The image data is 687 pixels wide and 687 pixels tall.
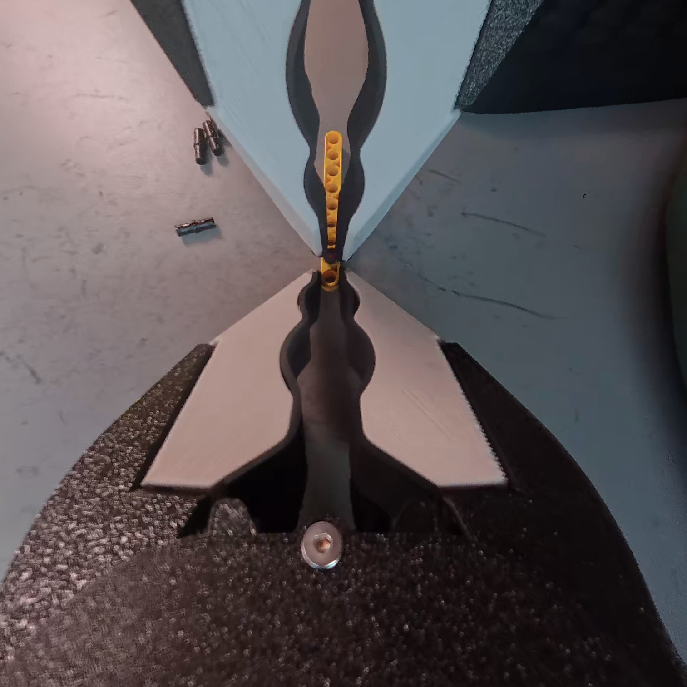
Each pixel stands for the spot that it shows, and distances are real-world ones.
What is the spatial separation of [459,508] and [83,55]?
0.800 ft

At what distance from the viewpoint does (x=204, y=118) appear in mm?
161

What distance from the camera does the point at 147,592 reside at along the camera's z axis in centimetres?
5.0

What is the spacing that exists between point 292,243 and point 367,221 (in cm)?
5.0

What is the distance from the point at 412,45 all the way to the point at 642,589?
0.103 meters

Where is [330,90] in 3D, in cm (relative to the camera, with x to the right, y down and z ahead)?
(-0.6, -12.4, 16.6)

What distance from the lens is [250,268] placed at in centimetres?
15.2

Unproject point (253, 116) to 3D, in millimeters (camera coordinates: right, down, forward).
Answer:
(-22, -56, 84)

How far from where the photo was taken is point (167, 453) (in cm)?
7.0

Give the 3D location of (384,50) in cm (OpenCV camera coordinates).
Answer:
(0.9, -6.4, 7.4)

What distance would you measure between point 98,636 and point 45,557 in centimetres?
1.8

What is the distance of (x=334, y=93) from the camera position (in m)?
0.166

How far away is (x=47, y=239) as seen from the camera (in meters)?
0.149

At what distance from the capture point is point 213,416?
3.03 inches

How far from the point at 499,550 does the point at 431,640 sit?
0.059 ft

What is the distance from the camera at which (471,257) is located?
15.7 centimetres

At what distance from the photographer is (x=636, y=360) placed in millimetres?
154
